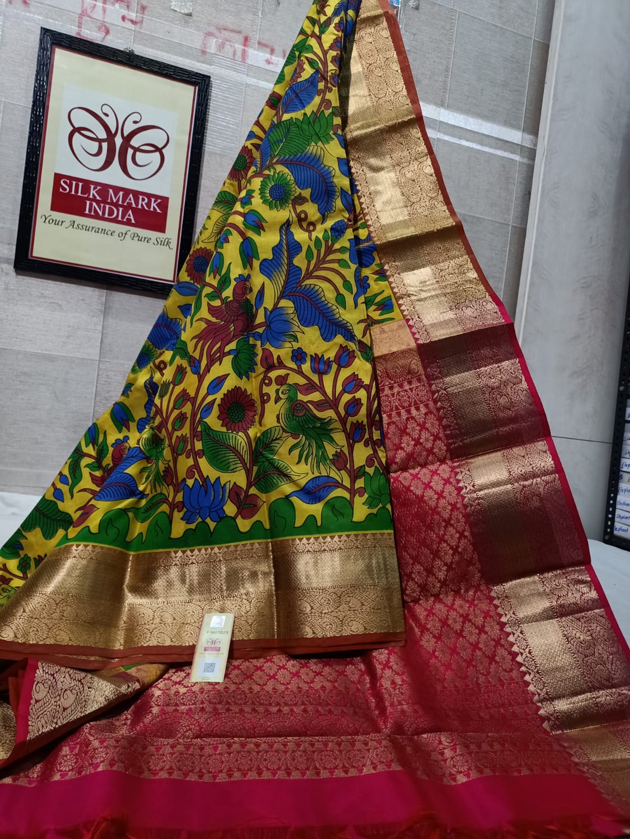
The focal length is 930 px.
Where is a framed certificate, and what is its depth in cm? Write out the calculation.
Pixel: (110, 165)
Opposite edges: (108, 281), (112, 49)
Apparent span = √((112 - 108)² + (281 - 49)²) = 232 px
Actual span ≈ 36.8 cm
Distance from the camera = focal length · actual span / apparent span = 930 · 36.8 / 232 = 147.5 cm
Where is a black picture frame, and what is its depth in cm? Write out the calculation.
Pixel: (36, 156)
Opposite edges: (94, 279), (116, 50)
Apparent span = √((116 - 94)² + (279 - 50)²) = 230 px
Actual span ≈ 36.2 cm
Distance from the camera = focal length · actual span / apparent span = 930 · 36.2 / 230 = 146.4 cm
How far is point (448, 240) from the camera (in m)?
1.12
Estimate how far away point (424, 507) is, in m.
1.03
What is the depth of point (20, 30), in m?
1.44
